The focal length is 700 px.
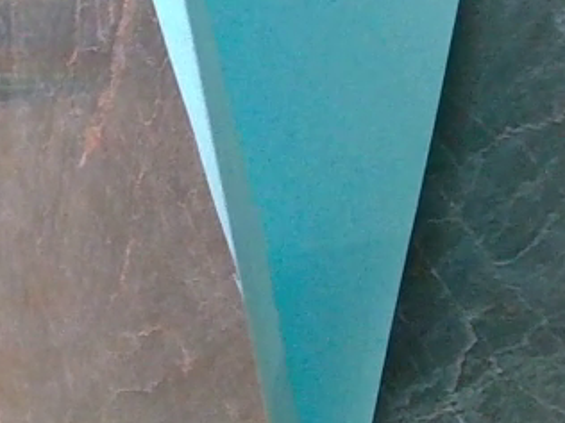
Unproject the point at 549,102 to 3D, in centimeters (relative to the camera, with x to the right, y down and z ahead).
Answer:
(4.7, -1.9, 12.1)

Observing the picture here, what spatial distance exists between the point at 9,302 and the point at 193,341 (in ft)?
0.865

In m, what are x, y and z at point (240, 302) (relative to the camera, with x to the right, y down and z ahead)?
(-0.013, 0.029, 0.222)

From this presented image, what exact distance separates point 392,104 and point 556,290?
4.8 cm

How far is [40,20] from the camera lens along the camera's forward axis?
1.016ft

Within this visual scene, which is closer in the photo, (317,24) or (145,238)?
(317,24)

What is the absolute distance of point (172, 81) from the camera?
8.86 inches

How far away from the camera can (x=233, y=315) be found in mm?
227

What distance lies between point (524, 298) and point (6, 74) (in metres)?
0.316

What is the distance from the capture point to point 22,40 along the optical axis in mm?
335

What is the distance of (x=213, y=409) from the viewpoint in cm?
25.4

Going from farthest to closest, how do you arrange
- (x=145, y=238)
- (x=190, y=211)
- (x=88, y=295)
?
(x=88, y=295)
(x=145, y=238)
(x=190, y=211)

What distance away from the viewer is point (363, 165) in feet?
0.488

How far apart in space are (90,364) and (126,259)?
9.6 centimetres

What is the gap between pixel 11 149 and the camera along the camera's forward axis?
389mm

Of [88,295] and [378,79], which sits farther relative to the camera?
[88,295]

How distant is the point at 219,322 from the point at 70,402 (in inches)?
8.25

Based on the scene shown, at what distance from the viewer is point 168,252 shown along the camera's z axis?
0.255 metres

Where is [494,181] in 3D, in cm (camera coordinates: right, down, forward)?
(4.1, -0.6, 13.4)

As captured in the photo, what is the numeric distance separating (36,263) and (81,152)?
0.396 ft

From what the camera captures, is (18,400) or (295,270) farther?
(18,400)

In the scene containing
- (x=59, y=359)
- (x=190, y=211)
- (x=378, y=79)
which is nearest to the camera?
(x=378, y=79)

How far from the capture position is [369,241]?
15.4 centimetres
